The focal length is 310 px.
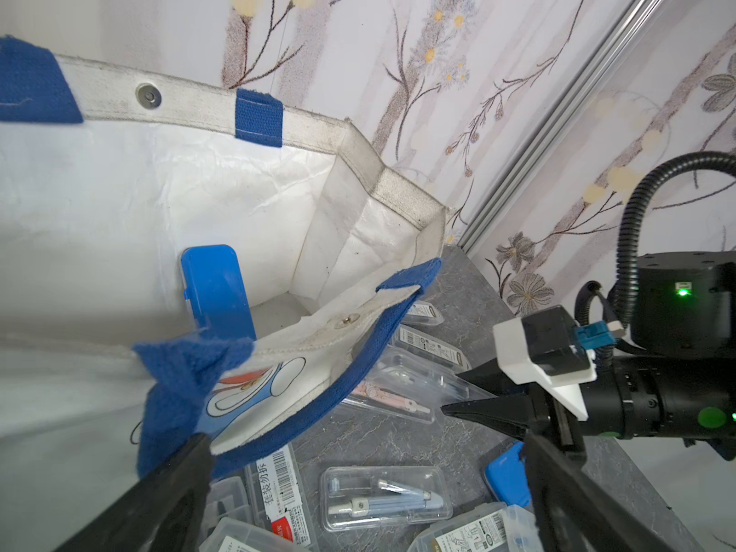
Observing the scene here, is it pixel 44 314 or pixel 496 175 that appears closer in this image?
pixel 44 314

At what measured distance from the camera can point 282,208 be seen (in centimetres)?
30.4

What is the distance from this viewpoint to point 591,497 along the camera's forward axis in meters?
0.066

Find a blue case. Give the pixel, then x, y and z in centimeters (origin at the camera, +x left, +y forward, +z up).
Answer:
(215, 287), at (13.9, 28.1, -0.9)

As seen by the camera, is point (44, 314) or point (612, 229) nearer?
point (44, 314)

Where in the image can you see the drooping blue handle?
[185,382]

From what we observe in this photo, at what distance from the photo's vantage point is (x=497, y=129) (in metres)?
0.661

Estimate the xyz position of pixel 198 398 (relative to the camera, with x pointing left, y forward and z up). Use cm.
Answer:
(4.8, 8.7, -3.2)

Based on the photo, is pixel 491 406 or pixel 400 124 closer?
pixel 491 406

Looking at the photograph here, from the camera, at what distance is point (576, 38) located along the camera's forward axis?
58.6 cm

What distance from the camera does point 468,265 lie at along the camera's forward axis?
0.757 m

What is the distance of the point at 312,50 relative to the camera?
0.416 meters

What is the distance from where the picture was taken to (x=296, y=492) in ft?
0.848

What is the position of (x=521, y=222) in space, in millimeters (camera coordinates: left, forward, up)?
(-373, 749, 121)

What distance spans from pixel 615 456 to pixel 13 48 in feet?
2.593

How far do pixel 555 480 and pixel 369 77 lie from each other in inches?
20.54

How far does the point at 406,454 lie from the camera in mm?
343

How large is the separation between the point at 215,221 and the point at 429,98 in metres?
0.434

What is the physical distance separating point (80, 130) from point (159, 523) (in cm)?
20.7
